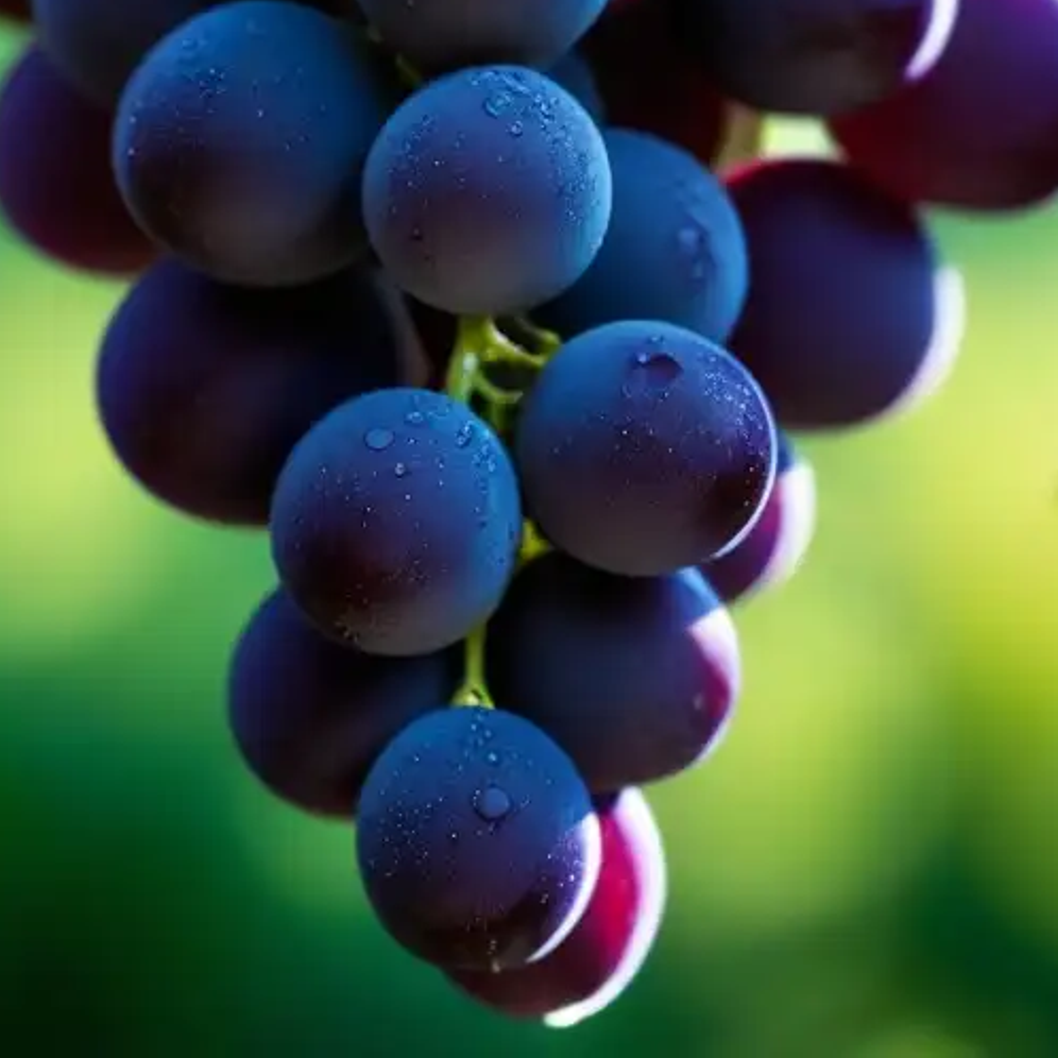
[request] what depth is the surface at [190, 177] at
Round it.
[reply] about 21 centimetres
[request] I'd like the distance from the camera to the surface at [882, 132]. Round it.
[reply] about 24 centimetres
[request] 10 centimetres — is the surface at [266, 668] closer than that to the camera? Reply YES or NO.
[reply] NO
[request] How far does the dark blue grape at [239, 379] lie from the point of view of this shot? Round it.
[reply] about 22 centimetres
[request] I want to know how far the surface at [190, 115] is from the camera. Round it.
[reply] about 21 centimetres
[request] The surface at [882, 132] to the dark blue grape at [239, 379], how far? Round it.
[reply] about 5 centimetres
